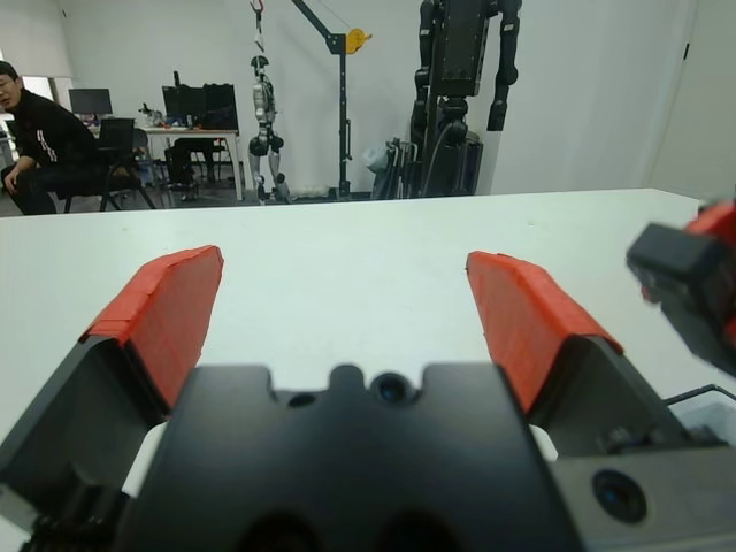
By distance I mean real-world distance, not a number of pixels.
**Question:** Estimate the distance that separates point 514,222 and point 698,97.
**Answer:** 290.7 centimetres

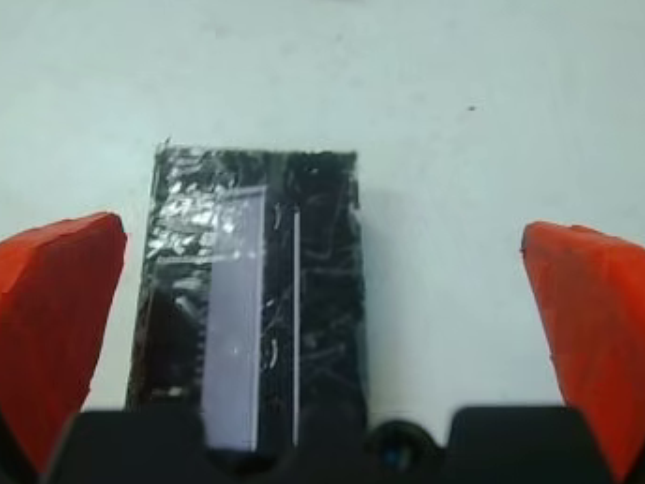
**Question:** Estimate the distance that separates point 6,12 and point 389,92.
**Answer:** 13.7 centimetres

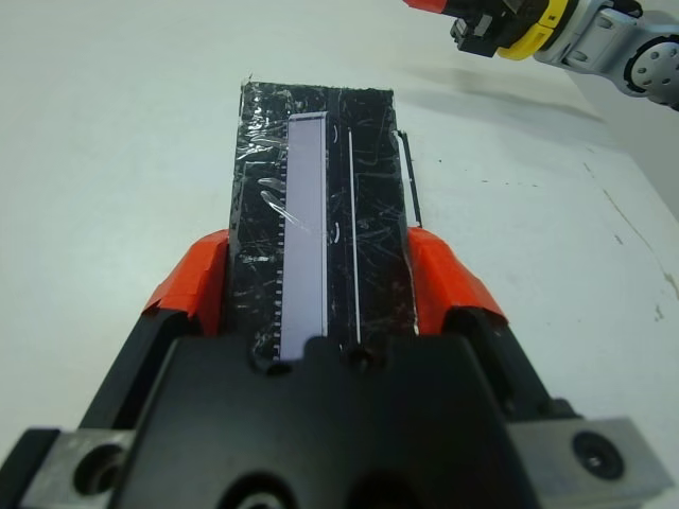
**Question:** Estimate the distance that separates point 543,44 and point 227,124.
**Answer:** 23.6 centimetres

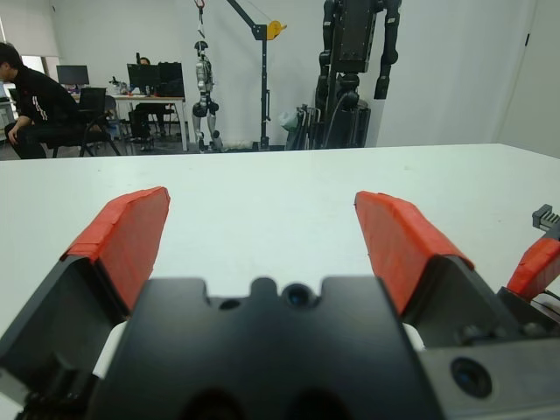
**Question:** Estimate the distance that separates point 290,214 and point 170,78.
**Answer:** 313.2 centimetres

